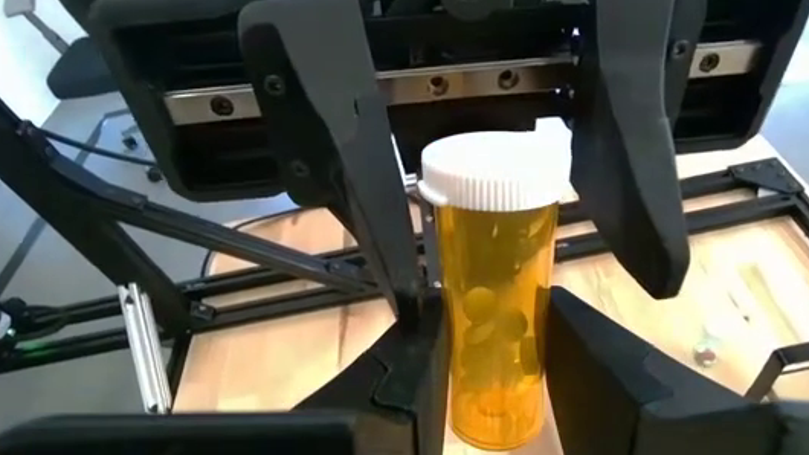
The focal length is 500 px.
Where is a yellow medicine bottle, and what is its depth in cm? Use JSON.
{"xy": [496, 171], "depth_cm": 8.6}
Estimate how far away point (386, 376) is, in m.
0.066
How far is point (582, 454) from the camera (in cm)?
7.9
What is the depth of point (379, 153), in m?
0.107
